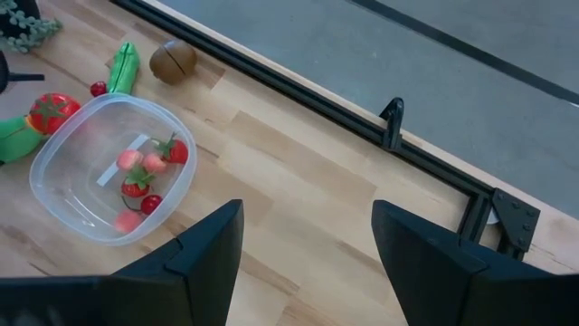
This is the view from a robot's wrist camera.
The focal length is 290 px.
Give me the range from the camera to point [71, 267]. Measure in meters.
0.353 m

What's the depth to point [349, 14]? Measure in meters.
1.511 m

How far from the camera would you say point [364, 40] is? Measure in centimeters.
145.9 cm

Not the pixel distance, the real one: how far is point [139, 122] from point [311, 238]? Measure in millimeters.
283 mm

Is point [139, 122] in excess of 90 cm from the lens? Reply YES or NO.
NO

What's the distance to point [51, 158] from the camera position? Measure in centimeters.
34.6 cm

